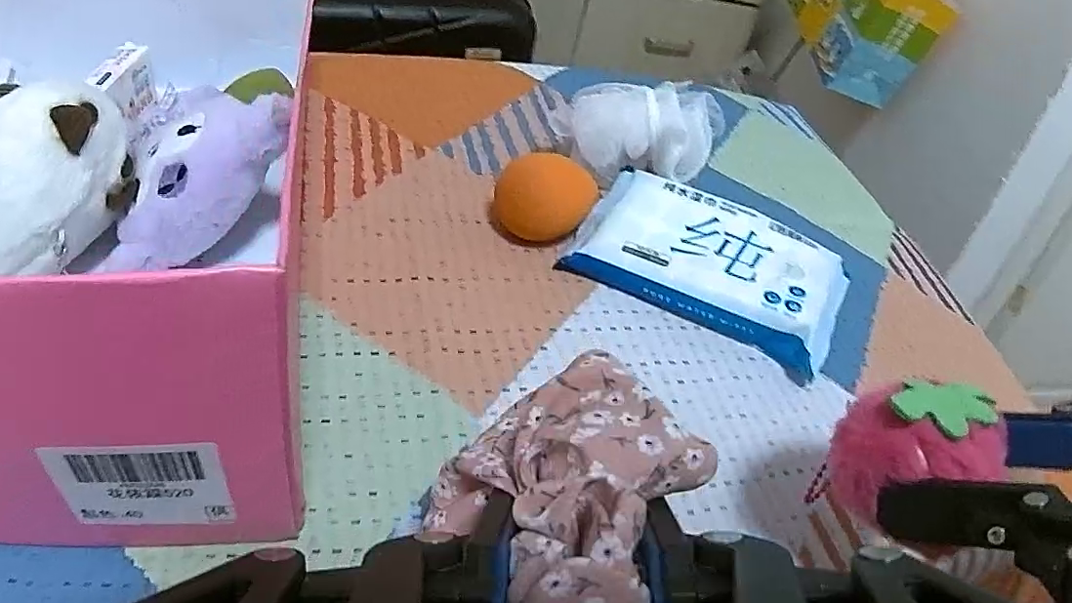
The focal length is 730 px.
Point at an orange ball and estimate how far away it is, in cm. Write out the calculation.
Pixel: (543, 197)
Edge pixels: (511, 240), (568, 158)
Span in pixels = √((568 − 511)² + (240 − 158)²) = 100 px
Physical span ≈ 4.6 cm
Depth = focal length × physical span ÷ span in pixels = 730 × 4.6 ÷ 100 = 33.6 cm
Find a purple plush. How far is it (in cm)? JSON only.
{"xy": [196, 181], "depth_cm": 24.3}
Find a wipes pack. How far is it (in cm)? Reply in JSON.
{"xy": [708, 254], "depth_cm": 32.7}
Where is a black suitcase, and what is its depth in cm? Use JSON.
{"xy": [421, 15], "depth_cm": 85.7}
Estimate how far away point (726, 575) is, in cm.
10.3
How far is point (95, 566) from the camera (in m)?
0.177
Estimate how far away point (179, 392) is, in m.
0.144
